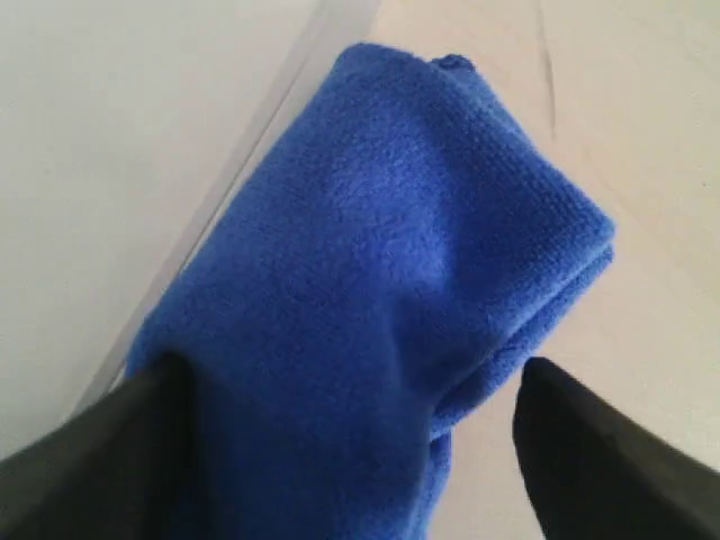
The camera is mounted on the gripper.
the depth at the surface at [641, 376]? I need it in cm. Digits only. 16.3
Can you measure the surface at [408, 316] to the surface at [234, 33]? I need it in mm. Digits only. 82
